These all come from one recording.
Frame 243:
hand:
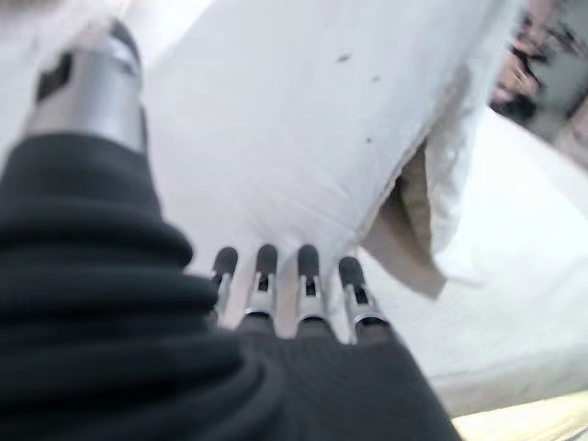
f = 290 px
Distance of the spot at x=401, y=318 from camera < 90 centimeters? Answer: yes
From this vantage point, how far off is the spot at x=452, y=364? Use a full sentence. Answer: Relative to the camera, the spot at x=452, y=364 sits at a depth of 38.6 centimeters.
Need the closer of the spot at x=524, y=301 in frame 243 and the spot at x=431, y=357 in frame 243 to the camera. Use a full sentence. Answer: In the depth comparison of the spot at x=524, y=301 in frame 243 and the spot at x=431, y=357 in frame 243, the closer one is the spot at x=431, y=357 in frame 243.
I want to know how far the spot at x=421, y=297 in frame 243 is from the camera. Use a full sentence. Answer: The spot at x=421, y=297 in frame 243 sits 41.5 centimeters from the camera.
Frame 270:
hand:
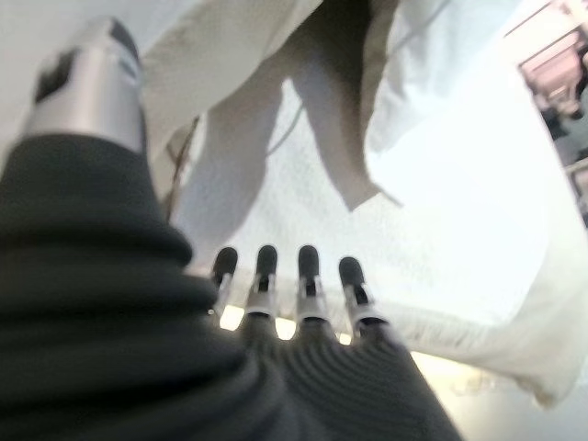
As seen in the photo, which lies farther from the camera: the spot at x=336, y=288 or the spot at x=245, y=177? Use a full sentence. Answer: When the spot at x=336, y=288 and the spot at x=245, y=177 are compared by camera distance, the farther is the spot at x=336, y=288.
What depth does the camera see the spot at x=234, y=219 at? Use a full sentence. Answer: The spot at x=234, y=219 is at a depth of 32.0 centimeters.
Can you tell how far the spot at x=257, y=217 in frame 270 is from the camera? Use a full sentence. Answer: Along the camera's viewing axis, the spot at x=257, y=217 in frame 270 is 33.3 centimeters out.
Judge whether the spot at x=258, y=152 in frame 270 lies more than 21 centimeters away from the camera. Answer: yes
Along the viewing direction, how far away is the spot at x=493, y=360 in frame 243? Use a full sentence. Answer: The camera is separated from the spot at x=493, y=360 in frame 243 by 40.6 centimeters.
